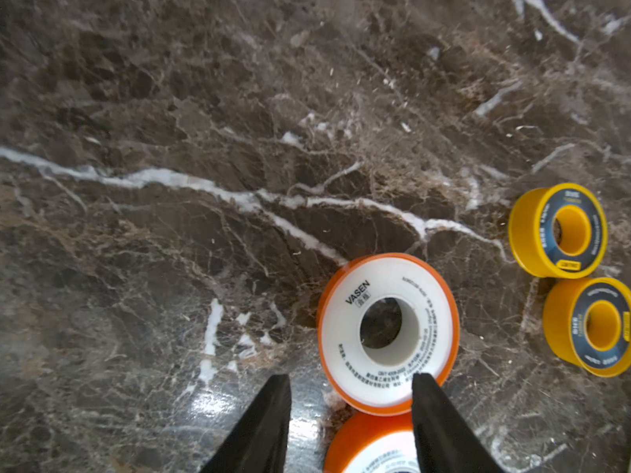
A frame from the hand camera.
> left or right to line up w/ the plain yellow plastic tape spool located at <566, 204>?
right
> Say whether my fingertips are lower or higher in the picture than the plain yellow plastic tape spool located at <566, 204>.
lower
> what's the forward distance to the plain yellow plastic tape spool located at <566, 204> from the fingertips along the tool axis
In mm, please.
89 mm
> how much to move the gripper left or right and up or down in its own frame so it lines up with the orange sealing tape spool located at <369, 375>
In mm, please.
right 10 mm, down 29 mm
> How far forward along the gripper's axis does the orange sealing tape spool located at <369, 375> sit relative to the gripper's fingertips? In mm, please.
26 mm
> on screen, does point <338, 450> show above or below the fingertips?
below
